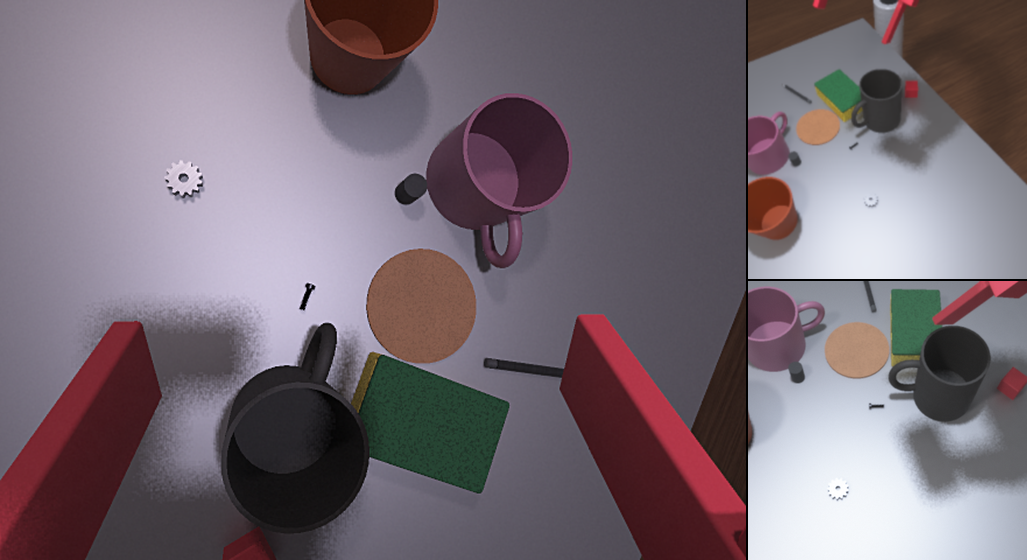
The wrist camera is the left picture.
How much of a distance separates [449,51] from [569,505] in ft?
1.319

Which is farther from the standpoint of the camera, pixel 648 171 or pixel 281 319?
pixel 648 171

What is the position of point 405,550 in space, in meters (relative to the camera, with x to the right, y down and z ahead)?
(0.025, 0.213, 0.400)

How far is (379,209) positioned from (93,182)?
0.696 feet

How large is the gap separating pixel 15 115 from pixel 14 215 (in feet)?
0.234

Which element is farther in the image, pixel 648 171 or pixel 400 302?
pixel 648 171

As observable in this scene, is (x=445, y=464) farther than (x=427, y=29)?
Yes

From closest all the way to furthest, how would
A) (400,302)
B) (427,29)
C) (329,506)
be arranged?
(329,506) → (427,29) → (400,302)

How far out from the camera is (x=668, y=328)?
0.471 metres

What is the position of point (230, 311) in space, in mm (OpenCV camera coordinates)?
(-107, 23, 383)

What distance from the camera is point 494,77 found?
0.448 meters

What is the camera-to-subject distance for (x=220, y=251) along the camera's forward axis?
1.262 ft

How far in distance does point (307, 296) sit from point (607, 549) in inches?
13.32

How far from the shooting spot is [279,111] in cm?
40.2

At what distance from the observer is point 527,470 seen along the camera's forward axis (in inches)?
16.89

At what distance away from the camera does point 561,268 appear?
1.477ft

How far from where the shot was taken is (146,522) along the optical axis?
360 mm

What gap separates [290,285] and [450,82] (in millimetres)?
221

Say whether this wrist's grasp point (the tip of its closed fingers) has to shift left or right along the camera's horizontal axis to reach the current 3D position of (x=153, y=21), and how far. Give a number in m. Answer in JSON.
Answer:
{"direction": "left", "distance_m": 0.163}

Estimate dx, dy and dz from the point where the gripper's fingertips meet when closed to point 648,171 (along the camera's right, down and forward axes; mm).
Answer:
(261, -119, 358)

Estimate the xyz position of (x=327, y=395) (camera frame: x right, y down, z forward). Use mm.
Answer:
(-35, 89, 391)

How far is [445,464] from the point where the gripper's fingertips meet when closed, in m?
0.284

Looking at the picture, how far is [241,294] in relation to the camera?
0.386 meters

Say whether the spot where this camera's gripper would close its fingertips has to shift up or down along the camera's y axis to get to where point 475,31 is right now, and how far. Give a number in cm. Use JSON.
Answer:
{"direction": "up", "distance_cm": 23.6}

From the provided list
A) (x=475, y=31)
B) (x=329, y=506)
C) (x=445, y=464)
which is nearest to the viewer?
(x=329, y=506)

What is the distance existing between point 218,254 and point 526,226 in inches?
10.18

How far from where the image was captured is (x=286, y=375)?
320 millimetres
